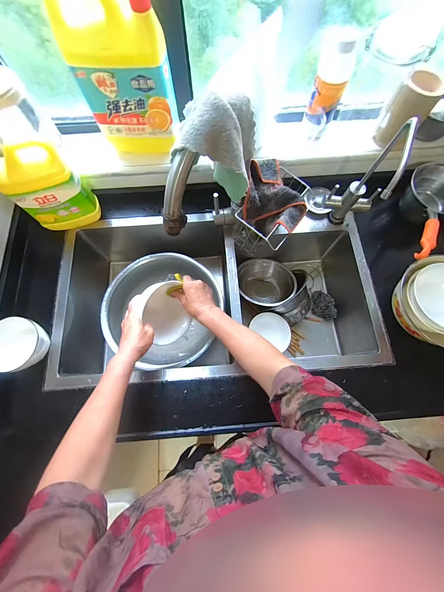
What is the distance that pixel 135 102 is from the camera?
48.3cm

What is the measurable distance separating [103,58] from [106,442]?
0.64 metres

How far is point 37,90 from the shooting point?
574 mm

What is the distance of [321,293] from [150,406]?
1.841 feet

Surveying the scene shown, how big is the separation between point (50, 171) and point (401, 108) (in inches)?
29.60

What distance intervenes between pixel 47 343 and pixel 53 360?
41 millimetres

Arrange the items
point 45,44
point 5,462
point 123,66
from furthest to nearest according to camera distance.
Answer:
point 5,462 > point 45,44 > point 123,66

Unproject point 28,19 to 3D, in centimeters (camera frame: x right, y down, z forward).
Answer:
(-41.0, -58.8, 50.7)

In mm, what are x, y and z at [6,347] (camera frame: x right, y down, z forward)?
(-443, 105, 491)

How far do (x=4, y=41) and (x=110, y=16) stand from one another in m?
0.32

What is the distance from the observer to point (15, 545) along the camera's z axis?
0.24m

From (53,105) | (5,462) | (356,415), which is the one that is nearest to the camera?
(356,415)

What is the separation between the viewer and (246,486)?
28.3 cm

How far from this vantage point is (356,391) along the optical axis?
1.701ft

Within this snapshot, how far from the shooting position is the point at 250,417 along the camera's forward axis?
59.6 cm

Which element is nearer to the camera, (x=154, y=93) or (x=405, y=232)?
(x=154, y=93)

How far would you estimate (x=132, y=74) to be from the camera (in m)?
0.44

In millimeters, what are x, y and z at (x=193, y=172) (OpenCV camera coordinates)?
(-72, -307, 593)

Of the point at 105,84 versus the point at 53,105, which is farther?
the point at 53,105

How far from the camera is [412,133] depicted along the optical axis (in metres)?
0.35

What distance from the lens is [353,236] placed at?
62.9 cm

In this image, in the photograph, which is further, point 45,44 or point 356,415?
point 45,44

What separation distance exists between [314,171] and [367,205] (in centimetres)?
18.3
